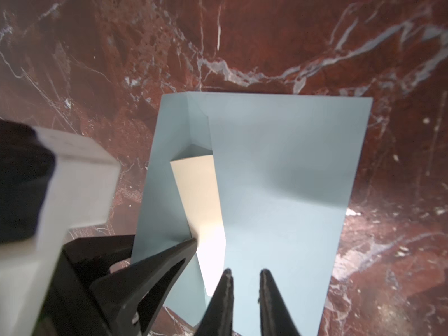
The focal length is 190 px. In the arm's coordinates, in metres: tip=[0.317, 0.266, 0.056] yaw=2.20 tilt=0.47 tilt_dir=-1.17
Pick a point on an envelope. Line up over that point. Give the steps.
Envelope: at (280, 144)
Going straight down, the gripper lands at: (276, 221)
Gap right in the picture ≈ -0.001 m
Gap up in the picture ≈ 0.054 m
Picture right, in the arm's axes = (cos(yaw), sin(yaw)) = (cos(2.20), sin(2.20)) = (-0.589, 0.808)
Picture up, in the arm's axes = (-sin(yaw), cos(yaw)) = (-0.808, -0.589)
Move = gap right × picture right + gap up × picture up = -0.001 × (-0.589, 0.808) + 0.054 × (-0.808, -0.589) = (-0.043, -0.033) m
New position = tip + move = (0.317, 0.266) + (-0.043, -0.033) = (0.274, 0.233) m
Length of the move = √((-0.043)² + (-0.033)²) = 0.054 m
Already lined up (within 0.02 m)? 0.054 ≥ 0.02, so no
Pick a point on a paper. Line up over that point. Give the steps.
Paper: at (194, 173)
Going straight down, the gripper lands at: (276, 221)
Gap right in the picture ≈ -0.063 m
Gap up in the picture ≈ 0.027 m
Picture right, in the arm's axes = (cos(yaw), sin(yaw)) = (cos(2.20), sin(2.20)) = (-0.589, 0.808)
Picture up, in the arm's axes = (-sin(yaw), cos(yaw)) = (-0.808, -0.589)
Move = gap right × picture right + gap up × picture up = -0.063 × (-0.589, 0.808) + 0.027 × (-0.808, -0.589) = (0.015, -0.067) m
New position = tip + move = (0.317, 0.266) + (0.015, -0.067) = (0.332, 0.199) m
Length of the move = √(0.015² + (-0.067)²) = 0.069 m
Already lined up (within 0.02 m)? 0.069 ≥ 0.02, so no
